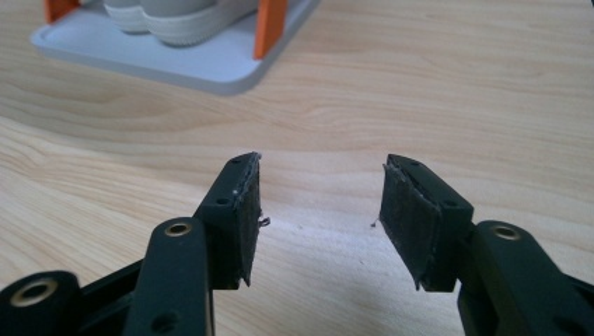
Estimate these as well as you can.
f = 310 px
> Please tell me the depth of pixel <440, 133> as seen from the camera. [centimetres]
17.8 centimetres.
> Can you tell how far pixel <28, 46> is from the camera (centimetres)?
29.4 centimetres.
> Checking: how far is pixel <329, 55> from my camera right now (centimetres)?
23.5 centimetres.
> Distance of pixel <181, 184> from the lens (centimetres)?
17.5 centimetres.
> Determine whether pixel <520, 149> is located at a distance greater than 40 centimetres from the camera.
No.
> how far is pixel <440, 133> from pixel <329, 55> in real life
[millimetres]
106 millimetres.
